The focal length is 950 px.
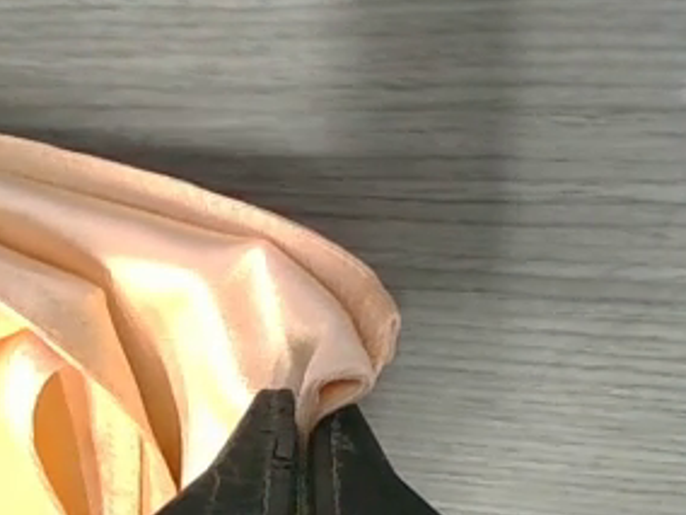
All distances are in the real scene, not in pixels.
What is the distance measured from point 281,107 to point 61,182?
0.043 m

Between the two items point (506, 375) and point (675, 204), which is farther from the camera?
point (506, 375)

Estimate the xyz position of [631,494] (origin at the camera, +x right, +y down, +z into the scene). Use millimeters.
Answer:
(54, 45, 176)

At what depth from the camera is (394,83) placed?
0.154 meters

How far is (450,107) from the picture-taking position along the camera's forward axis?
0.153 m

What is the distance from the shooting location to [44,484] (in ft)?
0.610

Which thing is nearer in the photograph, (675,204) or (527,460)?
(675,204)

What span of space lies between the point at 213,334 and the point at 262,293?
0.040 ft

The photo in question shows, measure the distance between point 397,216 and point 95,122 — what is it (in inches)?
2.23

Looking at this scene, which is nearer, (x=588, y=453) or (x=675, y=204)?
(x=675, y=204)

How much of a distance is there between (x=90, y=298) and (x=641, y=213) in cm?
9.5

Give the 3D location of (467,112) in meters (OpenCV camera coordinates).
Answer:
(0.020, -0.023, 0.153)

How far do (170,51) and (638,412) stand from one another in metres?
0.103

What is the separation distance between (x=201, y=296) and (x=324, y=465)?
0.052 m

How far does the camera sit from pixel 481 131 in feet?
0.504

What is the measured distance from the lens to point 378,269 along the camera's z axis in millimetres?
169

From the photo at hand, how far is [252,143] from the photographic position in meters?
0.165

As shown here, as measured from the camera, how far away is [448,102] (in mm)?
153

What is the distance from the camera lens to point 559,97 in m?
0.149

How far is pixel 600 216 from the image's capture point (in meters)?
0.155

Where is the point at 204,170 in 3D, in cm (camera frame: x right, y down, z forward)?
(-2.5, -1.5, 16.9)
